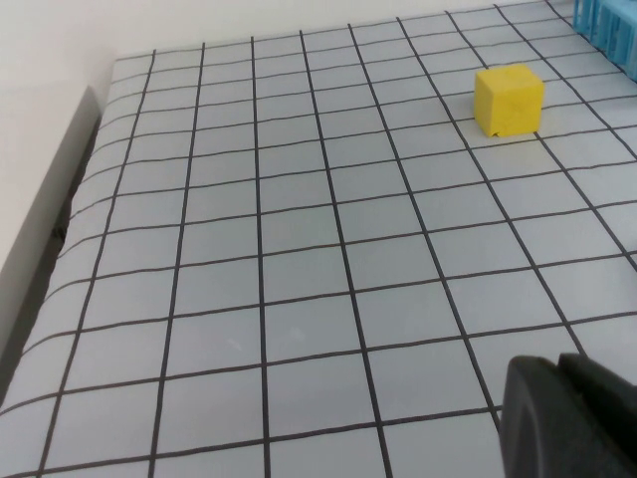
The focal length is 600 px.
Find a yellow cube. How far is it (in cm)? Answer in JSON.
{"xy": [509, 98], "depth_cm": 42.4}
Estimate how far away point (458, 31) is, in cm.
60.4
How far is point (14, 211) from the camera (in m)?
0.48
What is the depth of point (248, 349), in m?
0.31
